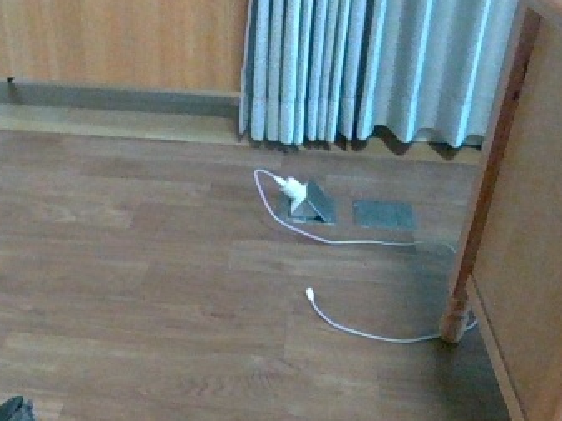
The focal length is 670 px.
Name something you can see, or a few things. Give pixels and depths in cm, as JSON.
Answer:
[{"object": "desk", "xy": [557, 183], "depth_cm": 64.2}]

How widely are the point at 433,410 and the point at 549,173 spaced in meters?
0.378

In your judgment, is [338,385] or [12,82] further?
[12,82]

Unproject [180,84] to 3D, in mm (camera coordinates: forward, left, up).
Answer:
(1697, 254, 313)

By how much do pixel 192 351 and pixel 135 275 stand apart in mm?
219

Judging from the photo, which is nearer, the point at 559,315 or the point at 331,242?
the point at 559,315

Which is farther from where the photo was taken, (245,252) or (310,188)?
(310,188)

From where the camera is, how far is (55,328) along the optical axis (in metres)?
0.967

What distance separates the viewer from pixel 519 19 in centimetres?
78.7

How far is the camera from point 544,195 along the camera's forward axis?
26.69 inches

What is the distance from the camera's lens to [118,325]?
0.988 m

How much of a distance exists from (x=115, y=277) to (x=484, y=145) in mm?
611

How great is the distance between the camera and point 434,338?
3.371 feet

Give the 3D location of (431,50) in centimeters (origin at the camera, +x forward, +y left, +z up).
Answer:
(158.3, -33.9, 35.8)

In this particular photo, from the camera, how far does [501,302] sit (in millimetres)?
796

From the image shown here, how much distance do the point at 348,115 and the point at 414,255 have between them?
488mm

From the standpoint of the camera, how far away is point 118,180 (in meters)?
1.415

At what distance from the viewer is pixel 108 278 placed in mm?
1091
